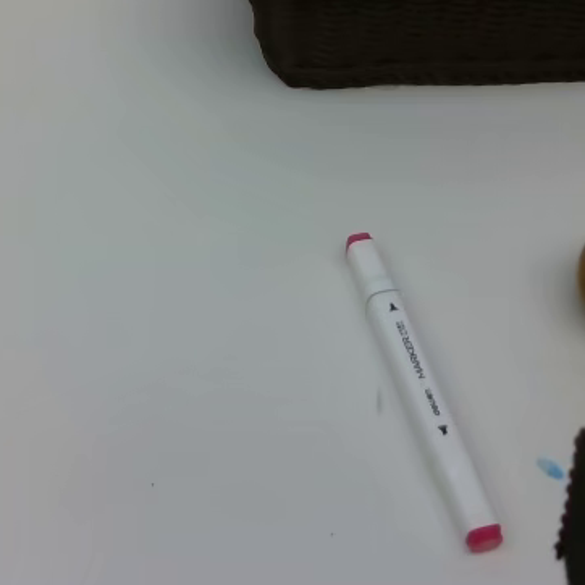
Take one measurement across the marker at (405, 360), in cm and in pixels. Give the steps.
Real size ≈ 15.4 cm
Edges: (353, 237), (487, 550)
Apparent size = √((487 - 353)² + (550 - 237)²) = 340 px
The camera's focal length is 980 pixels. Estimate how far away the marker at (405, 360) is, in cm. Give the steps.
Depth = focal length · real size / apparent size = 980 · 15.4 / 340 = 44.4 cm
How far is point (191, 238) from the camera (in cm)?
48.2
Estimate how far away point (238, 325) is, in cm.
44.9
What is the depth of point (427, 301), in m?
0.457
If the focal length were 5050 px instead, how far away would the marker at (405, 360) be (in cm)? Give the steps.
Depth = focal length · real size / apparent size = 5050 · 15.4 / 340 = 228.7 cm
